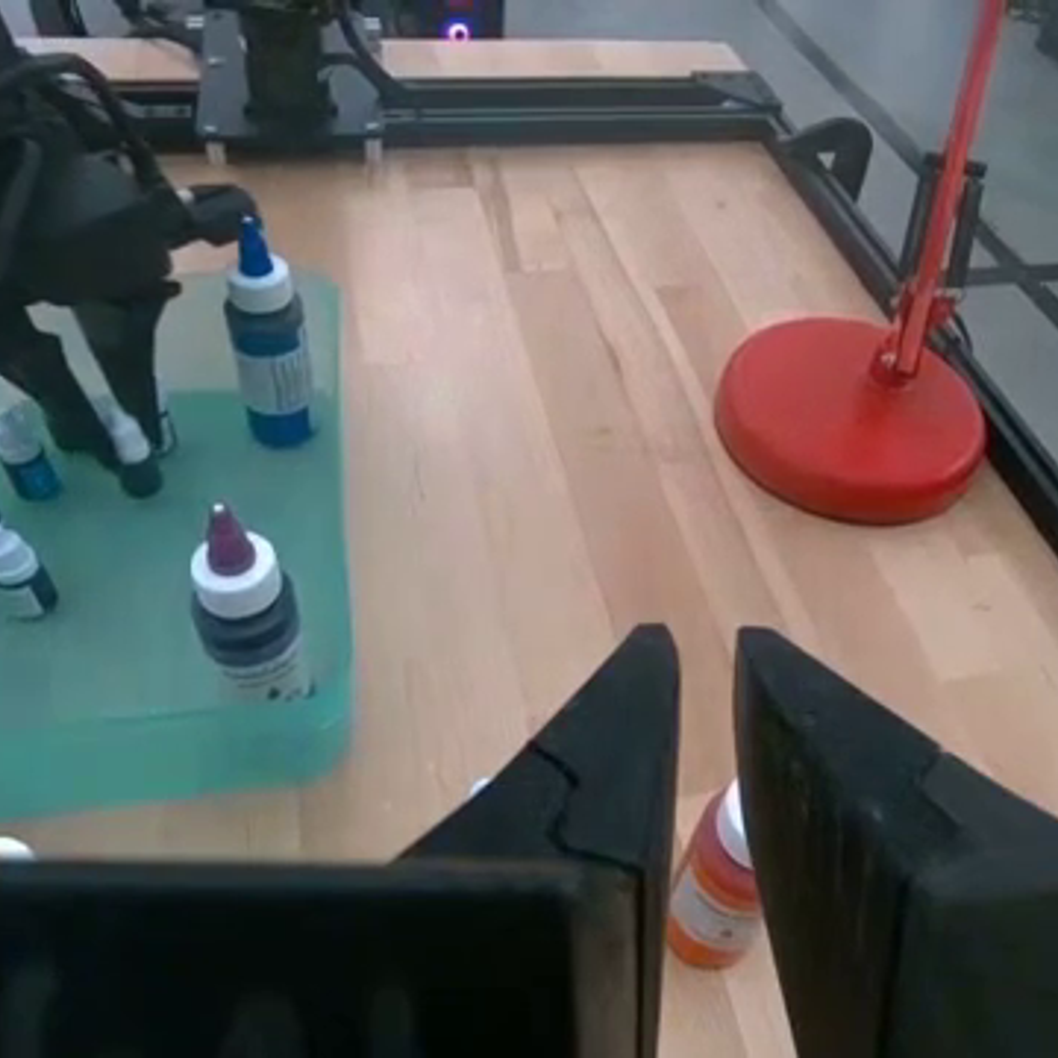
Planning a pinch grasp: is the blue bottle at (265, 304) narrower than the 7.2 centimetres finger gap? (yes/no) Yes.
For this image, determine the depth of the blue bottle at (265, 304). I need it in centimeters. Approximately 42.2 centimetres.
